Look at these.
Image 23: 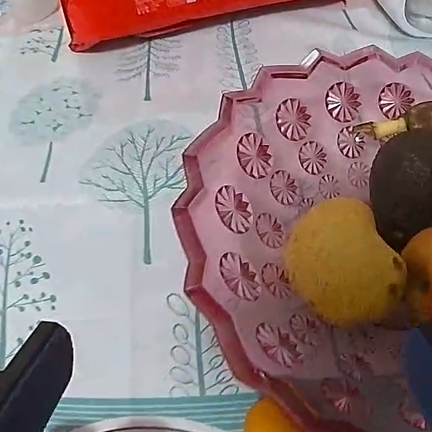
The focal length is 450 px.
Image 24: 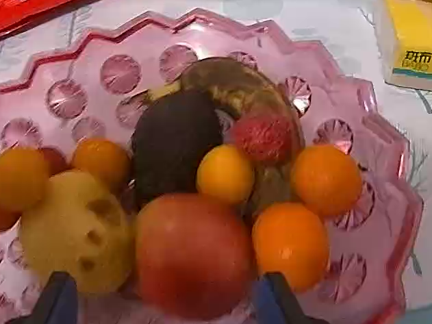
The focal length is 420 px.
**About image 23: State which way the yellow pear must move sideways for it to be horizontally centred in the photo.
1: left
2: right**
1

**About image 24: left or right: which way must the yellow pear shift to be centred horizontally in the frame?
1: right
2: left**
1

